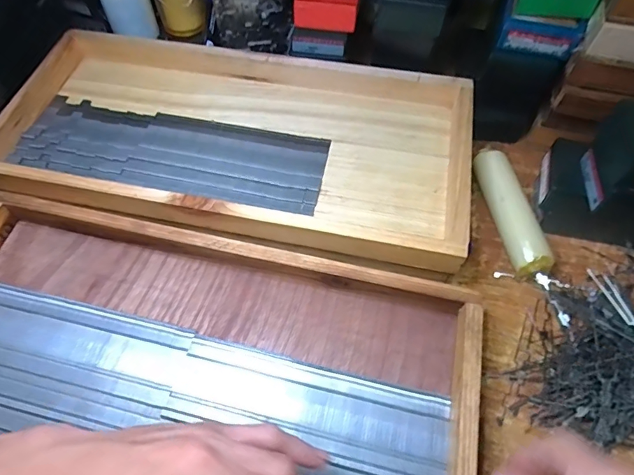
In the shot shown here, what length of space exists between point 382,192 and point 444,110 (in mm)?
121

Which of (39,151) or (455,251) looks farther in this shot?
(39,151)

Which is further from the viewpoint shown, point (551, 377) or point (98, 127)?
point (98, 127)

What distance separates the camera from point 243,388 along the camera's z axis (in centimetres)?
33.6

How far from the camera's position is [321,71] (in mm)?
449

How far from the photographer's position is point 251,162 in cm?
40.8

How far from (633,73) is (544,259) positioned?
0.168 m

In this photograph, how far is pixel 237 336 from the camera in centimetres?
35.9

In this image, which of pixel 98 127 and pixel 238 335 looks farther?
pixel 98 127

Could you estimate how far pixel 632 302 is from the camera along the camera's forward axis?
1.248 ft

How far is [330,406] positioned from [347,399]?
0.53 inches

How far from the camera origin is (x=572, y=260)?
1.319 ft

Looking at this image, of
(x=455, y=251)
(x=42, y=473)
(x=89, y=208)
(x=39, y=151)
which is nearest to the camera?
(x=42, y=473)

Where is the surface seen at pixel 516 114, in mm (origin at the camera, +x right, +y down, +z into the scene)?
(199, -124, 454)

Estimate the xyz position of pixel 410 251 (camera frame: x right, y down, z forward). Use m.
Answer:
(0.071, 0.011, 0.340)

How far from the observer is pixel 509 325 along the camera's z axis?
14.58 inches

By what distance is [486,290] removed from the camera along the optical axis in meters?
0.388

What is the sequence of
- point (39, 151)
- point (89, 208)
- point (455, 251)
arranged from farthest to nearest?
point (39, 151), point (89, 208), point (455, 251)

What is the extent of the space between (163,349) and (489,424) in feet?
0.835

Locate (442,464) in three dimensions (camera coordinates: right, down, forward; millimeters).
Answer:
(85, 156, 308)

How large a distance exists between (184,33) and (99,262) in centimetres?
31.8

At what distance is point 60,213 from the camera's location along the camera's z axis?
388mm
